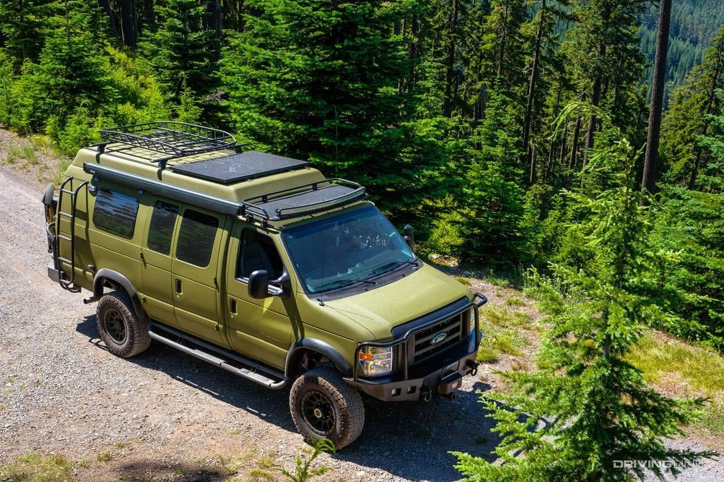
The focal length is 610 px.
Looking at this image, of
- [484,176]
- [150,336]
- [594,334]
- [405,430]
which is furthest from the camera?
[484,176]

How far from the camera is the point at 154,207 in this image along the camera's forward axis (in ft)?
27.0

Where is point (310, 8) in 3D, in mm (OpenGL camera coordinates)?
(-1044, 4735, -12500)

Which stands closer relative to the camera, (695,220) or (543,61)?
(695,220)

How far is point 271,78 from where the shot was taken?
13.9 m

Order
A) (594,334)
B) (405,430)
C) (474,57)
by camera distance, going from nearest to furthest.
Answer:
(594,334) < (405,430) < (474,57)

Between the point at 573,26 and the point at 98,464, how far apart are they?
38420 mm

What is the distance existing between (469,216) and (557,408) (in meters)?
11.1

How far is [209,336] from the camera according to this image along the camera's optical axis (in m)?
7.86

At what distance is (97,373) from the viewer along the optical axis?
8414mm

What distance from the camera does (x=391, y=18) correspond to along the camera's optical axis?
42.1 ft

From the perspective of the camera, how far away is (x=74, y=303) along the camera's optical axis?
10.5 m

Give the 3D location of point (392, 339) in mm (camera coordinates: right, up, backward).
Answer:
(318, -1039, -6449)

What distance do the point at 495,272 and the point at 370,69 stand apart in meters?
5.40

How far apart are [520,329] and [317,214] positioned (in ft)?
14.8

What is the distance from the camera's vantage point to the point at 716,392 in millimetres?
8516

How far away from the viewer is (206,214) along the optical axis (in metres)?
7.74

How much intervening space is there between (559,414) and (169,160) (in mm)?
6451

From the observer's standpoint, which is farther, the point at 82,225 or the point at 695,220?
the point at 695,220

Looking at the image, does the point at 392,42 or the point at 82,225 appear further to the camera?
the point at 392,42

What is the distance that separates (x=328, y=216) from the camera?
7605 mm

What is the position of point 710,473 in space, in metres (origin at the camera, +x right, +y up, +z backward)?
(3.92, -2.61, -6.89)

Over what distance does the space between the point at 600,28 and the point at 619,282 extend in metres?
35.1
